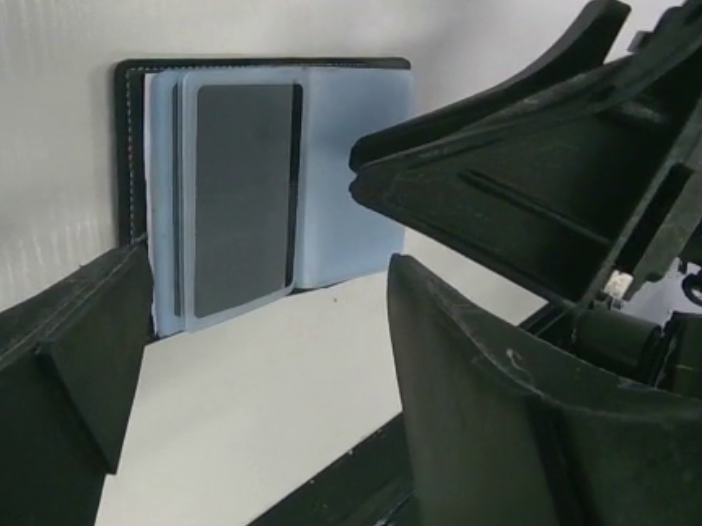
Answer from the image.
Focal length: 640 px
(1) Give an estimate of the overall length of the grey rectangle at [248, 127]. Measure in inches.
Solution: 3.4 in
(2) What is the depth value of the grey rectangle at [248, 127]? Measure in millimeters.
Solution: 238 mm
